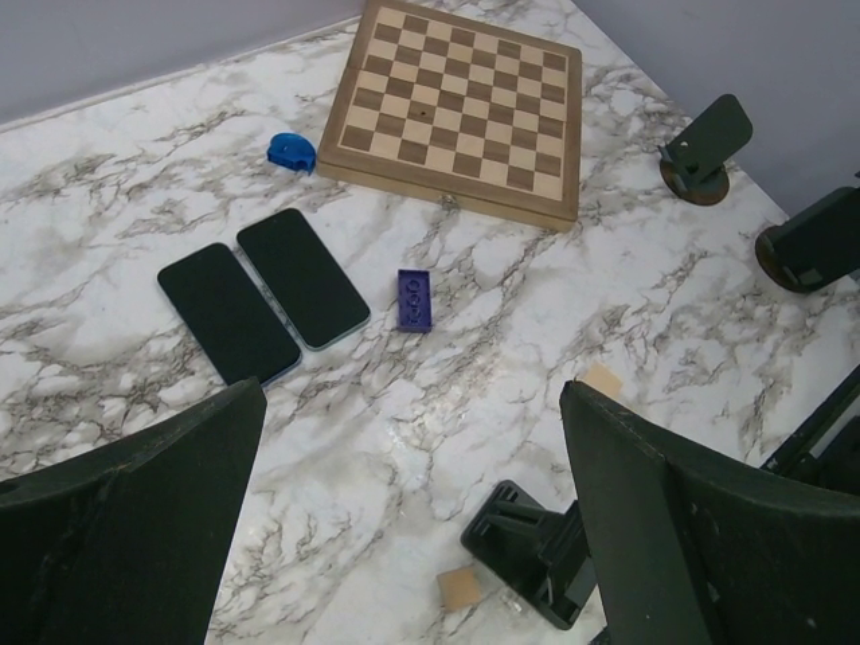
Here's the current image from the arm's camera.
### Trading the positions of the phone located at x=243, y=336 and the purple brick located at x=413, y=282, which of them, the phone or the purple brick located at x=413, y=282, moves to the left?
The purple brick

### Suppose the phone leans over sideways onto the purple brick located at x=413, y=282. Which side of the phone should be propped, right or left, camera's view?
Right

